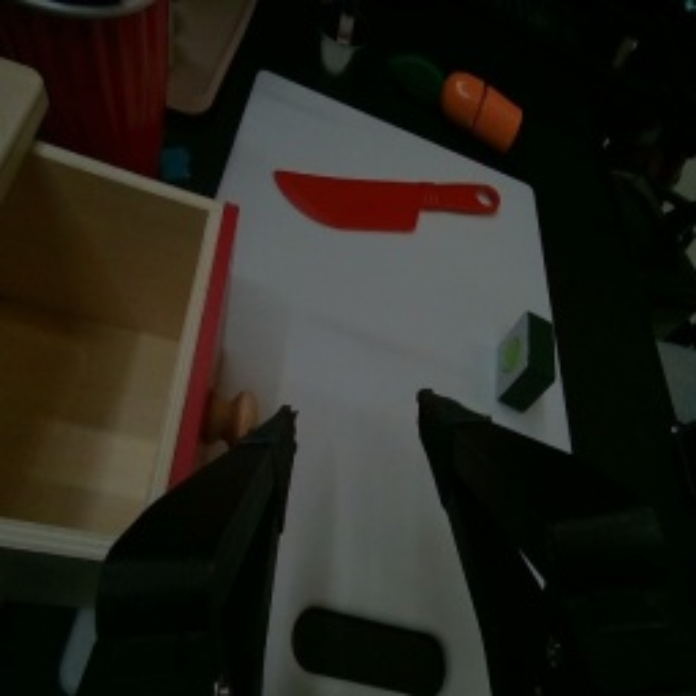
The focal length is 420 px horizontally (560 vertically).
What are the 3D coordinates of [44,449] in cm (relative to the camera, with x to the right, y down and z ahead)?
(-14.4, 3.4, 19.7)

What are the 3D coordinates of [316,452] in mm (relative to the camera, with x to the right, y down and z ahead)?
(-18, 42, 243)

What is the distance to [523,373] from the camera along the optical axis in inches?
10.57

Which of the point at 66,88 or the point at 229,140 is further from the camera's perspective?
the point at 229,140

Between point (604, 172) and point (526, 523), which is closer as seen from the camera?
point (526, 523)

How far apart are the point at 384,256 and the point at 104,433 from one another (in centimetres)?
20.2

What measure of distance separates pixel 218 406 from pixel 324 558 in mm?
84

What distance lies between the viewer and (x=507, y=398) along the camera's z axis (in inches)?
11.29

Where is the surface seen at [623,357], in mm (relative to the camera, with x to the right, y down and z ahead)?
(229, 1, 346)

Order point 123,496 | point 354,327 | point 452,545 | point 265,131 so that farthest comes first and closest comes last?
point 265,131, point 354,327, point 452,545, point 123,496

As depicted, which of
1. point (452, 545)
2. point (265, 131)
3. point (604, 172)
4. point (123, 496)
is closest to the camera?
point (123, 496)

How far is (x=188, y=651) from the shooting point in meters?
0.07

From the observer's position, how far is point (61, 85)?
0.649 ft

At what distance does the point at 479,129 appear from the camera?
396 millimetres

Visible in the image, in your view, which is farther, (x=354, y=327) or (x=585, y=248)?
(x=585, y=248)

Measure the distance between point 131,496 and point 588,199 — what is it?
0.45 meters

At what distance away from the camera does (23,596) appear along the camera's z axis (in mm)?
170

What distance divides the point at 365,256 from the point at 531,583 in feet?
0.75

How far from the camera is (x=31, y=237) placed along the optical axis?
0.18 metres

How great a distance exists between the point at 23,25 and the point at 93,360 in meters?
0.12

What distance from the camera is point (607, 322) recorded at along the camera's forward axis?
1.175 ft

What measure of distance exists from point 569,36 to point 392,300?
0.47m

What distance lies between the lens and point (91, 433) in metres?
0.20
